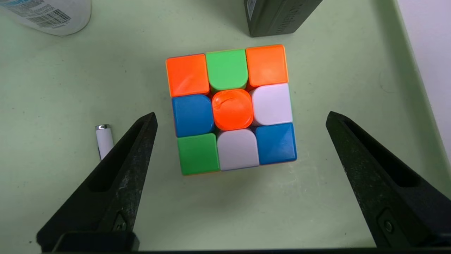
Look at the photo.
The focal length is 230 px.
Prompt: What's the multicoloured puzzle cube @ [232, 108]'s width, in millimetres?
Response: The span of the multicoloured puzzle cube @ [232, 108] from edge to edge is 52mm.

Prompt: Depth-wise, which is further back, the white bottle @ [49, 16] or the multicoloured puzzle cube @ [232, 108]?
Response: For the white bottle @ [49, 16] versus the multicoloured puzzle cube @ [232, 108], the deeper object is the white bottle.

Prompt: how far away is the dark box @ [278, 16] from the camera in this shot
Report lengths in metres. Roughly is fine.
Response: The dark box @ [278, 16] sits 0.13m from the camera.

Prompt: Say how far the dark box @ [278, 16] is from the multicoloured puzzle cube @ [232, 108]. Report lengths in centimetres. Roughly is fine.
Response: The estimated distance from the multicoloured puzzle cube @ [232, 108] to the dark box @ [278, 16] is 7cm.

